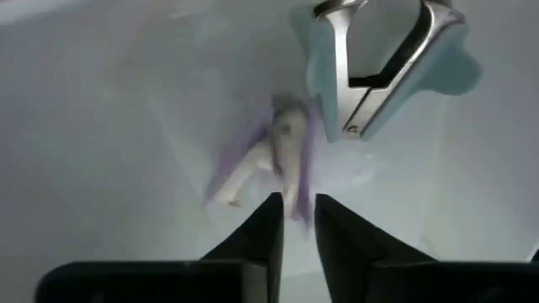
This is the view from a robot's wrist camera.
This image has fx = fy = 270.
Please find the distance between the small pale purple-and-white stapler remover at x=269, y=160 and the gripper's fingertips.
29 millimetres

